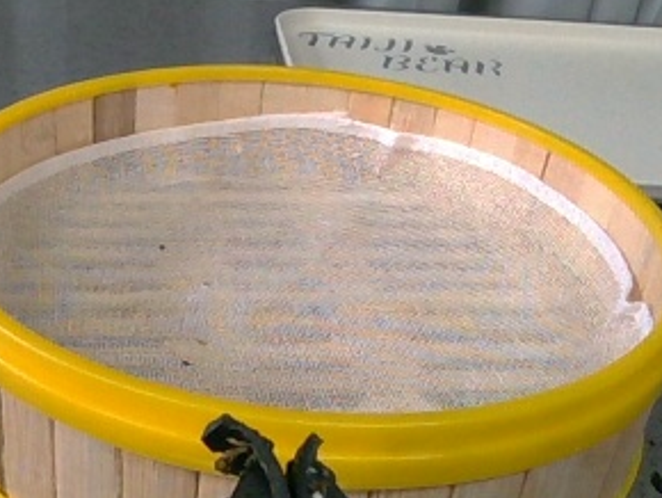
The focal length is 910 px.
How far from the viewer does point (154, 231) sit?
1.028ft

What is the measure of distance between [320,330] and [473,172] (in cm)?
10.8

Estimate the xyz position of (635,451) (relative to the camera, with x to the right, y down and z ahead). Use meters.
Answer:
(0.076, 0.052, 0.243)

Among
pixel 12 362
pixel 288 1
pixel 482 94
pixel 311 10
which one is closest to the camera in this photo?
pixel 12 362

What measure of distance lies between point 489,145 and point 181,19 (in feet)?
1.28

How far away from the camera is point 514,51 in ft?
2.20

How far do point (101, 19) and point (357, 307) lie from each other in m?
0.45

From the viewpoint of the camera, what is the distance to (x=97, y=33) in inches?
24.83

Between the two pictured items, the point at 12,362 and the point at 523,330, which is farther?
the point at 523,330

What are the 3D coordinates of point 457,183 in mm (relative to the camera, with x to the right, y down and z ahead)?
(46, -24, 354)

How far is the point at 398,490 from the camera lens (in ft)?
0.61

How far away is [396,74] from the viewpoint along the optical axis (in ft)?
1.96

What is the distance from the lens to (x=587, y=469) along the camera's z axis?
21.3cm

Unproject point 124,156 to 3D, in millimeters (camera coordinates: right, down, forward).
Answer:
(-79, -35, 342)

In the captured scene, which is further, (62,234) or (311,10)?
(311,10)

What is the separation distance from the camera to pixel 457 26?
691mm

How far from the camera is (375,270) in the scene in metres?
0.31

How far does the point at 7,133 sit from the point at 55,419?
0.459 ft

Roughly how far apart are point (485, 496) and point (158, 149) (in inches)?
8.09

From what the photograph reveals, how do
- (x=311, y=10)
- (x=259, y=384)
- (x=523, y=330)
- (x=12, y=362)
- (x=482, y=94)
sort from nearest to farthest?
(x=12, y=362)
(x=259, y=384)
(x=523, y=330)
(x=482, y=94)
(x=311, y=10)

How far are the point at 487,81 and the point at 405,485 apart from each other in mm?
463

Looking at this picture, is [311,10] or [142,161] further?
[311,10]

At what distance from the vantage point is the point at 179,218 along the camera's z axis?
0.32 meters
